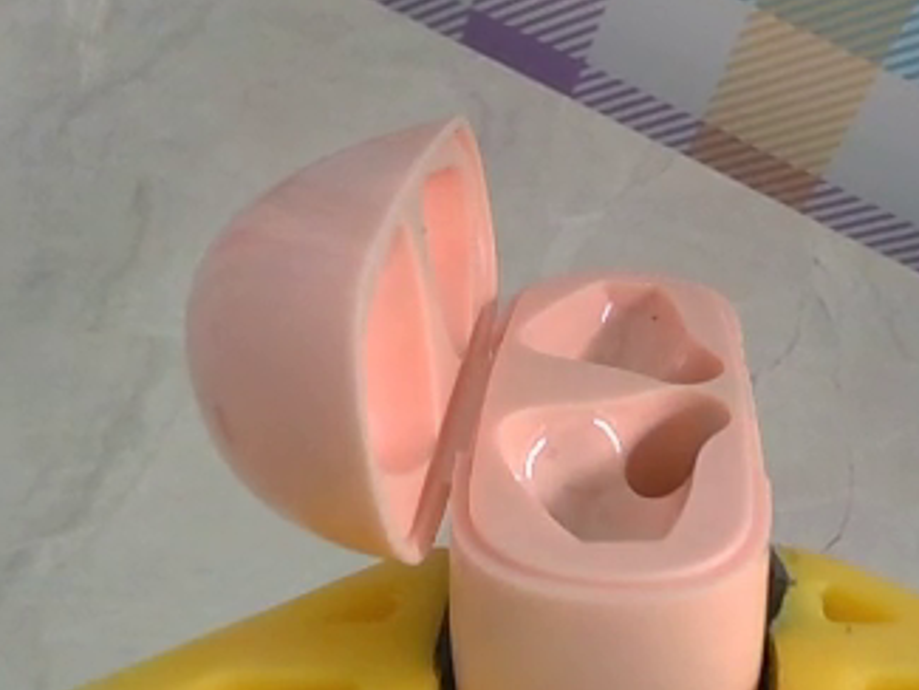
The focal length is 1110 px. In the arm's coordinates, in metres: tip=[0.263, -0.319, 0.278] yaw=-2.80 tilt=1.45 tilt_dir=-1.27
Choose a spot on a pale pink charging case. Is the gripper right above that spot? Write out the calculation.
Pale pink charging case: at (612, 603)
Where the gripper would land: (609, 616)
Gap right in the image ~ -0.009 m
Gap up in the image ~ -0.019 m
Image right, in the arm's axes = (cos(yaw), sin(yaw)) = (cos(-2.80), sin(-2.80)) = (-0.942, -0.335)
Image up, in the arm's axes = (-sin(yaw), cos(yaw)) = (0.335, -0.942)
Move = gap right * image right + gap up * image up = -0.009 * (-0.942, -0.335) + (-0.019) * (0.335, -0.942) = (0.002, 0.021) m
Goal = tip + move = (0.263, -0.319) + (0.002, 0.021) = (0.265, -0.298) m
Length of the move = sqrt(0.002**2 + 0.021**2) = 0.021 m
Lined up (within 0.02 m)? 0.021 >= 0.02, so no
